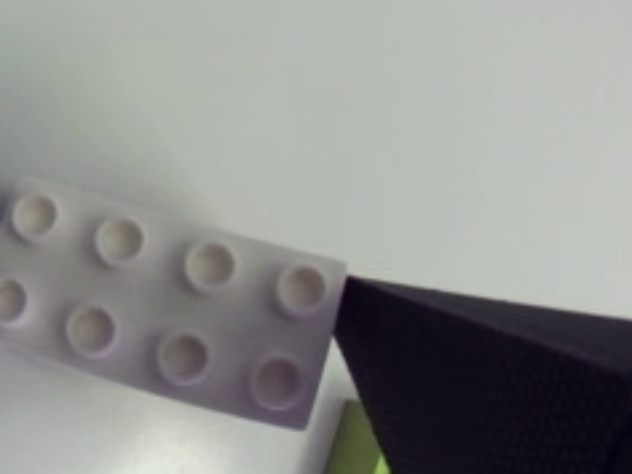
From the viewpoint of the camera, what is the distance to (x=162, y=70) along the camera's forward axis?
0.14 metres

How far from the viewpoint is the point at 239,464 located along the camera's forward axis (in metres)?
0.15

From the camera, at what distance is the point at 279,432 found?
15.7 centimetres

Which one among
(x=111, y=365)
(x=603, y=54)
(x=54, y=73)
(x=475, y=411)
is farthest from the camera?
(x=603, y=54)

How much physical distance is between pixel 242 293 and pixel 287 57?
0.09m

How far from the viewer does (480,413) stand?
0.243 feet

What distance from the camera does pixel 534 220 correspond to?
0.813 feet

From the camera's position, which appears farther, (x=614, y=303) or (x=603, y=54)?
(x=603, y=54)

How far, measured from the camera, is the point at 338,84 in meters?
0.18

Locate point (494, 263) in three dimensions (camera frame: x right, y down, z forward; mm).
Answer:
(68, 12, 225)

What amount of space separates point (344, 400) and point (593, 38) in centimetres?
26.6

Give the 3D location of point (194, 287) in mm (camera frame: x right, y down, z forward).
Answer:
(-20, 9, 103)

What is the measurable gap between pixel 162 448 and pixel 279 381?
0.05 meters

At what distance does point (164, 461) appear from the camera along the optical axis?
0.445 ft

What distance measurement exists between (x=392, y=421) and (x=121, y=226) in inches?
2.25

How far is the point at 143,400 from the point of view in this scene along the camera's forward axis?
0.437ft

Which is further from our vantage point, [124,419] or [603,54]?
[603,54]

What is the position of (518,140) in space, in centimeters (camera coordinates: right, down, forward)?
(8.6, -3.7, 24.5)

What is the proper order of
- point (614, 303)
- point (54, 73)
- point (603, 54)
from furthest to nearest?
point (603, 54), point (614, 303), point (54, 73)

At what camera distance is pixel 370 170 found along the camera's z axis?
0.18m

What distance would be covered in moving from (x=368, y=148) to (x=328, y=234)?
3.1cm

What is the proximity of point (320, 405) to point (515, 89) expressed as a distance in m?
0.16

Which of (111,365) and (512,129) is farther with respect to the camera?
(512,129)
